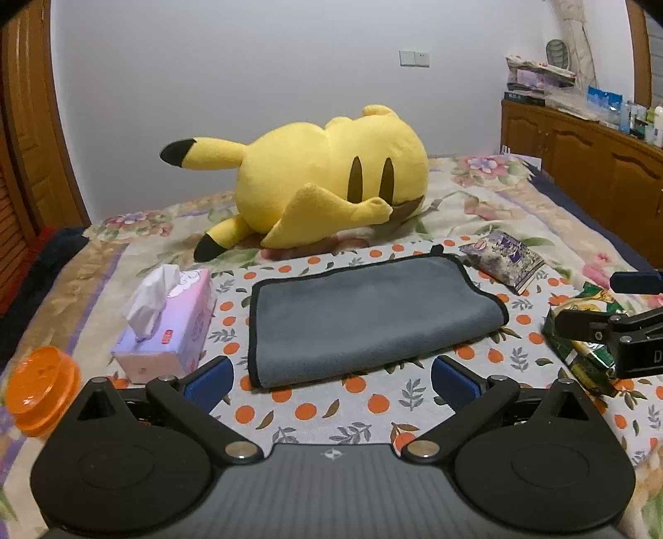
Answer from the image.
Operator: Along the viewing direction, how far away is pixel (555, 264), in m? Leave out the unit.
Robot: 0.452
Operator: What distance is pixel (518, 337) from the camera at, in m? Leave out the unit.
Robot: 0.324
Operator: distance from camera to pixel (254, 111), in m? Leave out the unit.
Robot: 1.318
Operator: What's the distance from my viewpoint to pixel (451, 175), in m? Leave out the unit.
Robot: 0.832
Operator: Checking: how far is pixel (281, 66) from my camera right now, in m? Leave out the unit.
Robot: 1.206
Operator: Based on this photo, what's the distance between pixel (180, 111) and pixel (555, 264), in m? Leave out the unit.
Robot: 1.637
Operator: Let me know the depth of pixel (240, 388). (in m) Leave out the unit.
Robot: 0.302
Operator: What's the spatial distance between pixel (518, 337) and pixel (254, 111), in m? Leave out the unit.
Robot: 1.500
